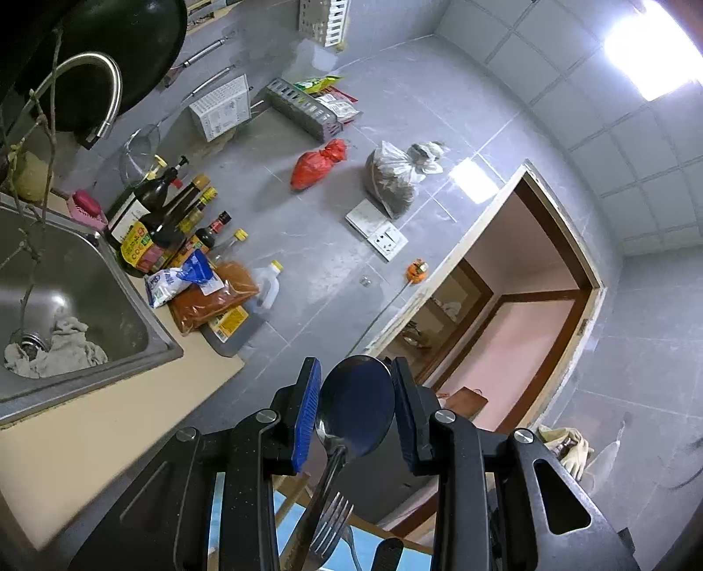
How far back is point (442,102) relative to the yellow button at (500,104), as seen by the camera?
There isn't a yellow button in this view.
